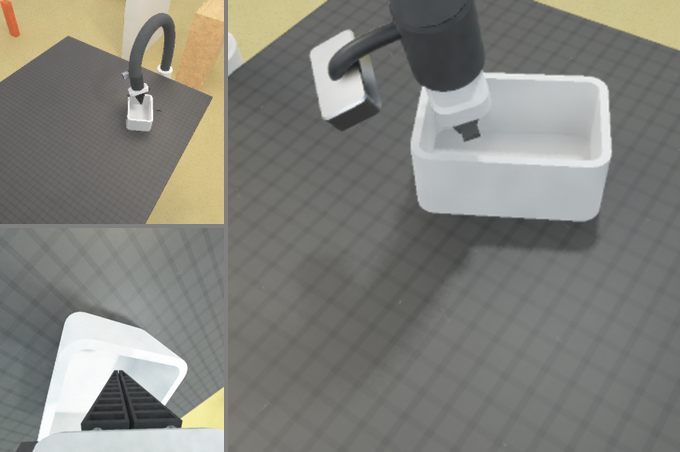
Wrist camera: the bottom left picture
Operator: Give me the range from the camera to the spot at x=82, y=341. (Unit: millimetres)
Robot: ~84 millimetres
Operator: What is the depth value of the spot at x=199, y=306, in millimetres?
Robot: ~189 millimetres
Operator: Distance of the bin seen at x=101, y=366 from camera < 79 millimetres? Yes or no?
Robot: No
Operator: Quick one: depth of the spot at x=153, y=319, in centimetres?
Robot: ~17.8 centimetres
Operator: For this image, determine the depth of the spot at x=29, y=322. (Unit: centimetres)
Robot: ~13.8 centimetres
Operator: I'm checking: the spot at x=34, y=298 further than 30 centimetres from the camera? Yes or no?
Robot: No
